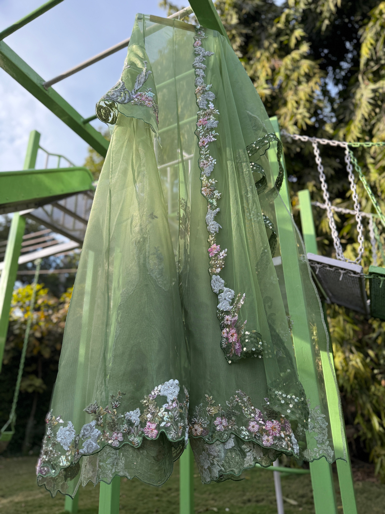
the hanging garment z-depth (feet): 3.9
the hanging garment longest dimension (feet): 3.3
